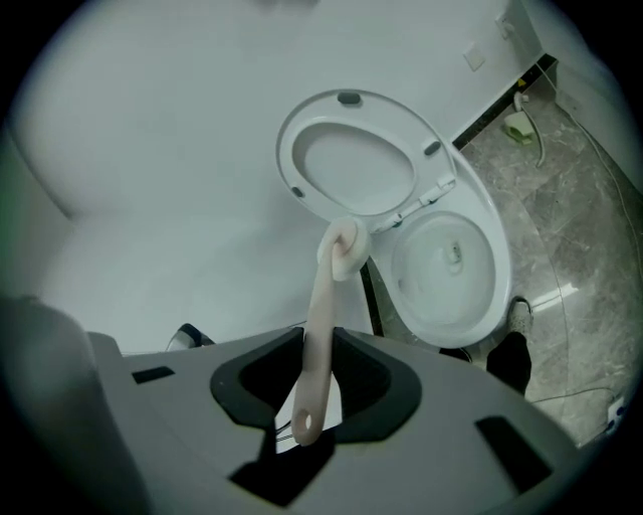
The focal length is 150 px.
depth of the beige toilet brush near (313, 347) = 10.0 cm
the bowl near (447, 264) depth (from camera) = 49.9 cm
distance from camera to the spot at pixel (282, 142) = 28.2 cm
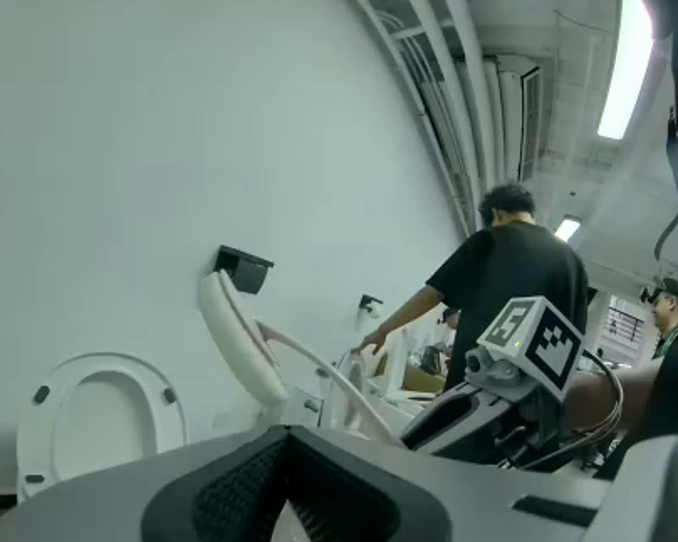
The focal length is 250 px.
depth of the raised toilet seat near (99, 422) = 31.8 cm
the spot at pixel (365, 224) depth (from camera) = 151.5 cm
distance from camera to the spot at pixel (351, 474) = 6.3 cm
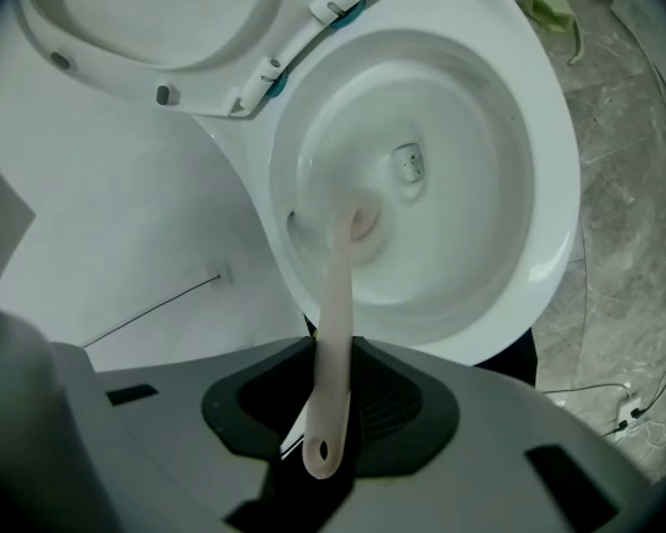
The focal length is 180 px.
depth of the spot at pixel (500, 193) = 13.9 cm
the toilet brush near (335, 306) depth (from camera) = 11.8 cm
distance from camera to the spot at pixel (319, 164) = 30.3 cm
